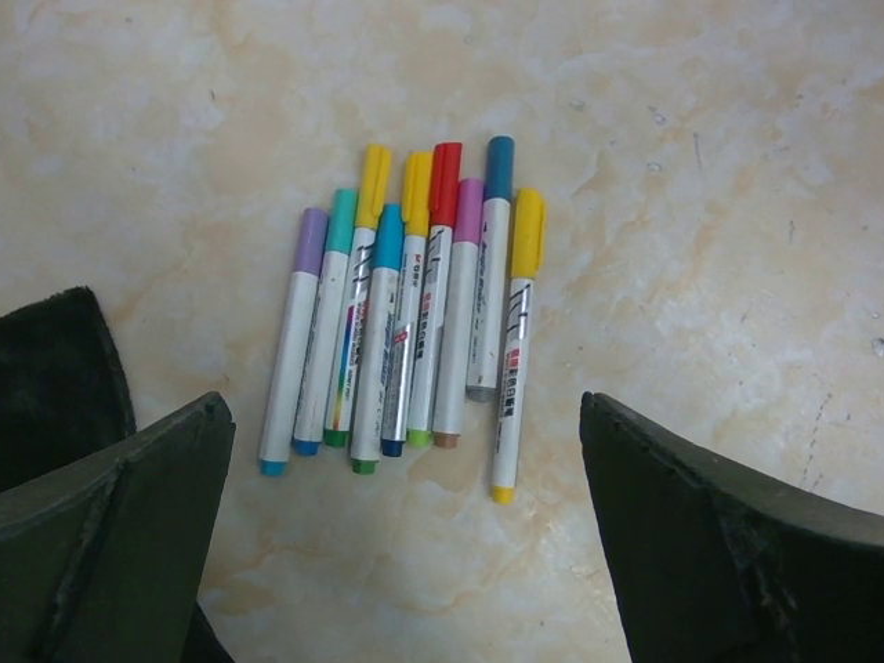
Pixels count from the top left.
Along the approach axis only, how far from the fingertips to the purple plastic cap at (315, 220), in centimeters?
13.6 cm
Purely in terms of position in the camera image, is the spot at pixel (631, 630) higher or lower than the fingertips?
Lower
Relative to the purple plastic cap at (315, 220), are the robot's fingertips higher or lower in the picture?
Lower
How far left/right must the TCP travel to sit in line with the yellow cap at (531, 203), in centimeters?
5.7 cm to the right
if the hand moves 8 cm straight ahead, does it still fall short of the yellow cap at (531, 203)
Yes
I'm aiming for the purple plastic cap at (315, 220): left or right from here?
Left
